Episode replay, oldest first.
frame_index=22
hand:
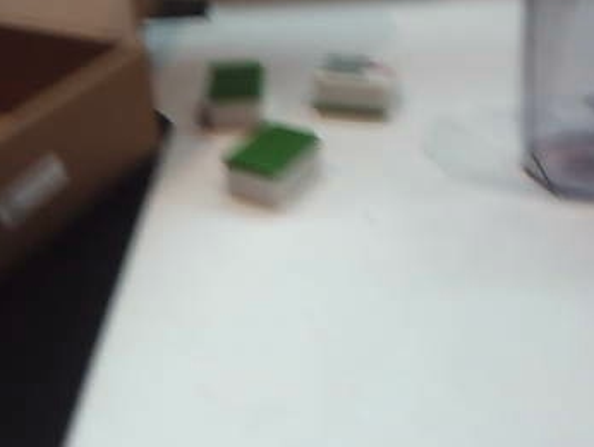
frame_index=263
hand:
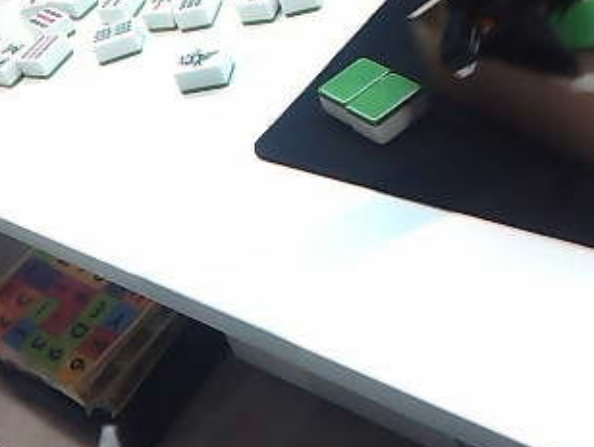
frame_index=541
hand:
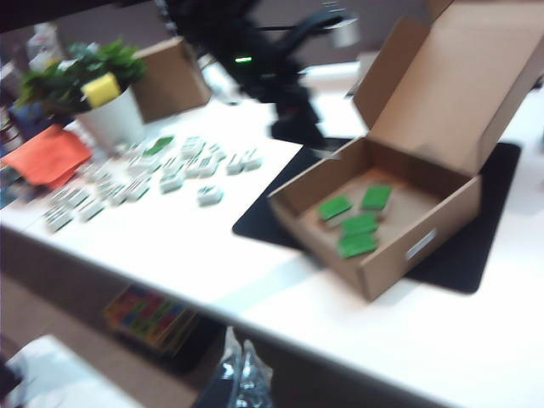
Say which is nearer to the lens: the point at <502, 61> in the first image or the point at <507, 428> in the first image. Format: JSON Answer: {"answer": "point at <507, 428> in the first image"}
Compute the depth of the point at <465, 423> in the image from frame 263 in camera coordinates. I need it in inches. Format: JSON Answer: {"answer_in": 17.3}
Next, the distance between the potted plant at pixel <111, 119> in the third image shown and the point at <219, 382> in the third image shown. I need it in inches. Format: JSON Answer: {"answer_in": 40.7}
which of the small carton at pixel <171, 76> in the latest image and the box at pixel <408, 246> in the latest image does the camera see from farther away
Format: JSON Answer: {"answer": "small carton"}
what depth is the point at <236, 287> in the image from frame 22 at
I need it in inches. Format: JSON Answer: {"answer_in": 13.2}
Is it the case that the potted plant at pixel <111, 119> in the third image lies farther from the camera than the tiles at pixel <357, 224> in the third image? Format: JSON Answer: {"answer": true}
